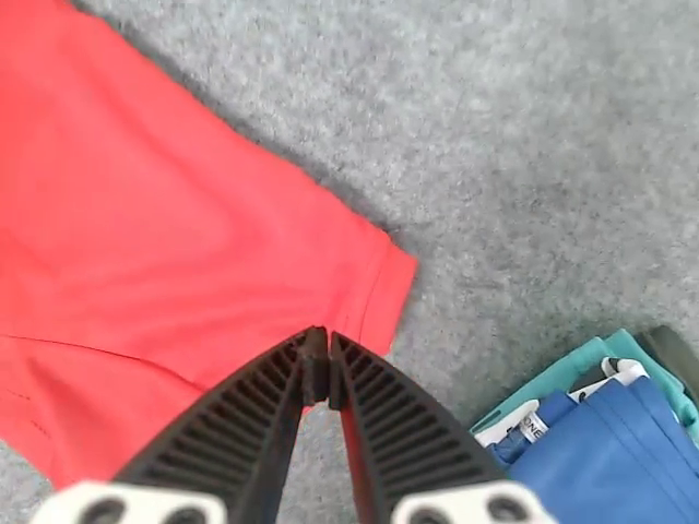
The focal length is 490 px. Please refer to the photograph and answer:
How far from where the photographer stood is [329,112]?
0.24 m

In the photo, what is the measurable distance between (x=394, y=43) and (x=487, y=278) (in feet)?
0.42

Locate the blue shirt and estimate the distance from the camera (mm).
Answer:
(611,448), 215 mm

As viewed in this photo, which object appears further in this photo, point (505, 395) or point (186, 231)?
point (505, 395)

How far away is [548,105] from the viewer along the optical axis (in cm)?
25.1

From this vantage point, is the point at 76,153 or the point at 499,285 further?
the point at 499,285

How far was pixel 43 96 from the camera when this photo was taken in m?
0.22

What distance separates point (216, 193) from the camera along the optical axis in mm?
240

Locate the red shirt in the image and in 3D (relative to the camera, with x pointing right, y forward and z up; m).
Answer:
(142, 219), at (-0.105, 0.238, 0.021)

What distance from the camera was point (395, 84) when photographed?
241 millimetres

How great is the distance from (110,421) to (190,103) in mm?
166

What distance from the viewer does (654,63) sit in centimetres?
25.3

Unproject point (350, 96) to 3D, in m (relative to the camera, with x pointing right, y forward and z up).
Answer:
(-0.005, 0.239, 0.081)

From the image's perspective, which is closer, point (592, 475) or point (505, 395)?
point (592, 475)

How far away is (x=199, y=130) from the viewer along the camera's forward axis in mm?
234

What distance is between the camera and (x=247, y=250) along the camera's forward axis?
246 millimetres

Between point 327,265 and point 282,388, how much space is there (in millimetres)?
143

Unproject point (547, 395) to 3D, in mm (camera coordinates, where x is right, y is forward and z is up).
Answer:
(95, 252, -68)

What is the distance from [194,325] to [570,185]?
0.21 m
